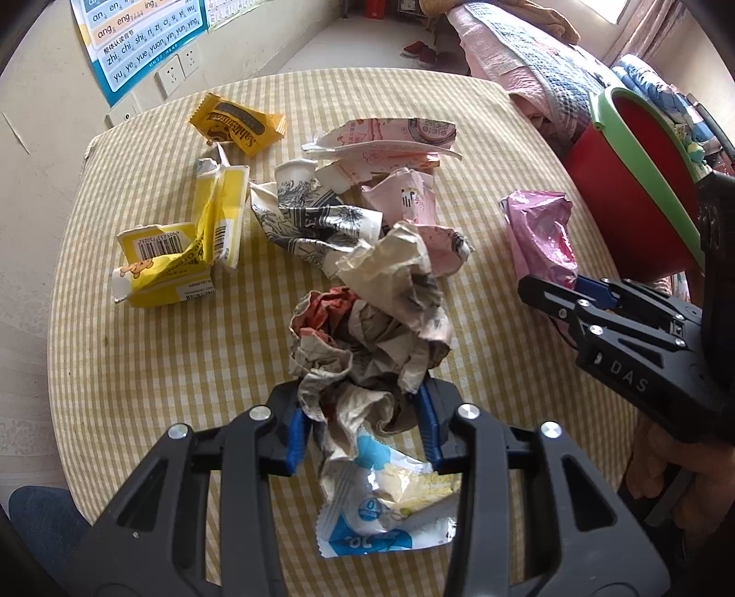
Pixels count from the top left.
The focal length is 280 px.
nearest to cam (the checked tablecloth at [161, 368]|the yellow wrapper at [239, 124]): checked tablecloth
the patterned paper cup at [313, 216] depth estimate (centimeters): 14
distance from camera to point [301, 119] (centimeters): 21
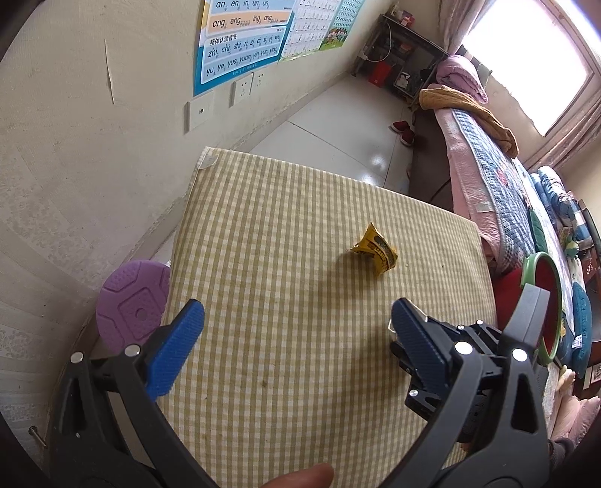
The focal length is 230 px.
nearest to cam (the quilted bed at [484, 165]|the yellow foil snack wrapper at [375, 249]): yellow foil snack wrapper
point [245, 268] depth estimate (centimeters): 23
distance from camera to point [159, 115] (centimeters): 35
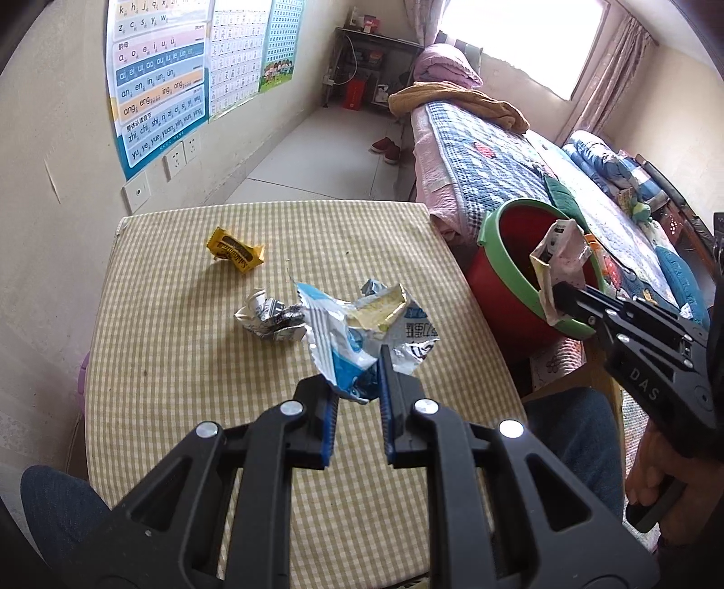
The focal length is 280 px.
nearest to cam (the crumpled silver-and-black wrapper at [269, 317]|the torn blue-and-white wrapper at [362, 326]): torn blue-and-white wrapper
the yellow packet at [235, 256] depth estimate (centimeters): 31
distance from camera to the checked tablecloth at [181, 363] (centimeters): 25
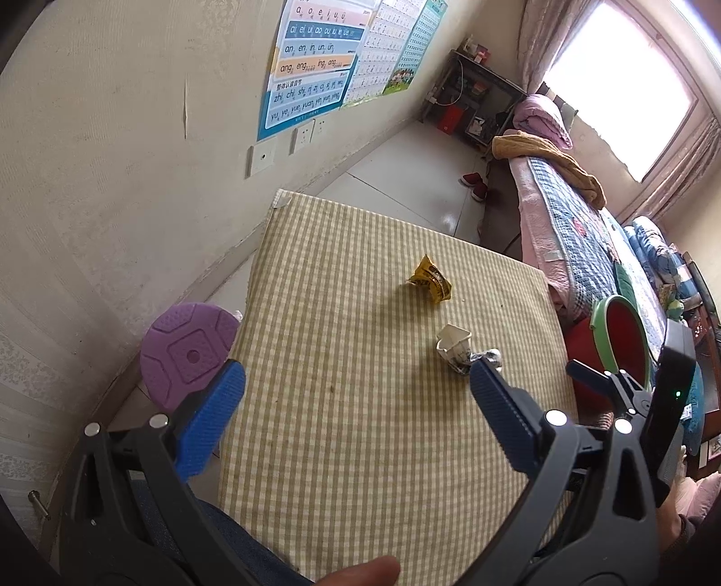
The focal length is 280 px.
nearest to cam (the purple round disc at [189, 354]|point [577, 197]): purple round disc at [189, 354]
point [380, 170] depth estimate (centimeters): 134
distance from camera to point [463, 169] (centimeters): 173
